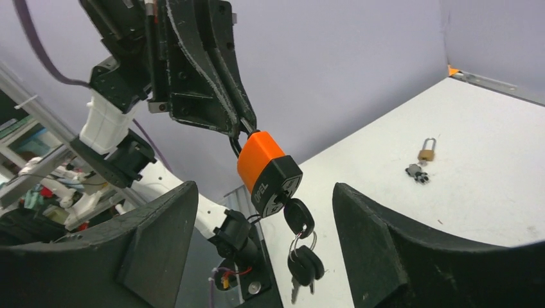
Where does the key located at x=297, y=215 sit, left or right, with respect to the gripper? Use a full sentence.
The key located at x=297, y=215 is positioned to the gripper's right.
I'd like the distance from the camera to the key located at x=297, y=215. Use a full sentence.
From the viewpoint of this photo, the key located at x=297, y=215 is 6.7 inches away.
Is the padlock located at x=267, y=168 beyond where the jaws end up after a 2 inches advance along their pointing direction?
nope
